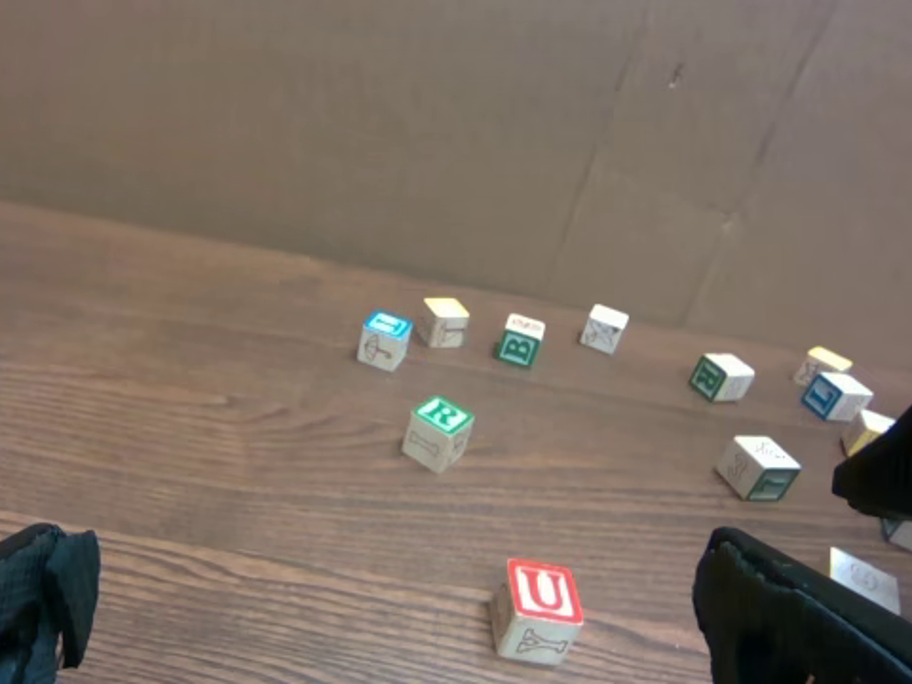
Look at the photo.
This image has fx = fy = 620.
**What direction should the gripper shift laterally to get farther from the pale cube seen at (x=757, y=466)?**
Left

**In the photo, does the blue-lettered cube seen at (x=384, y=329) lie right or left of the pale cube seen at (x=757, y=466)?**
Left

**do the fingertips overshoot the pale cube seen at (x=757, y=466) when the gripper goes 10 cm forward? Answer yes or no.**
No

**Up or down in the image: which way must the blue-lettered cube seen at (x=384, y=329) move to reach the pale cube seen at (x=757, y=466)?**
Down

**Would the gripper's fingertips pass the blue-lettered cube seen at (x=384, y=329) on a forward move of 80 cm? Answer yes or no.**
Yes

